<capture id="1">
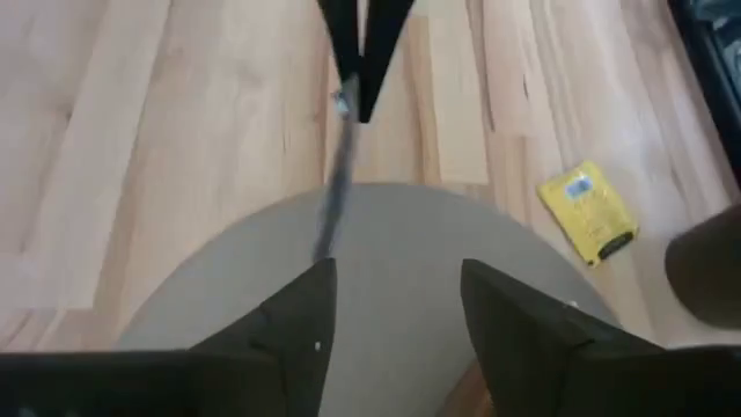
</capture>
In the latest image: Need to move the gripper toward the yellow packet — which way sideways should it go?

right

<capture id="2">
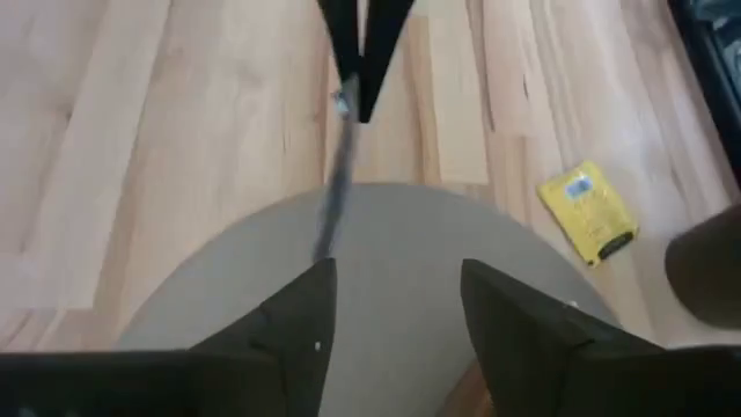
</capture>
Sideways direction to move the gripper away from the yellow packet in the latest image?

left

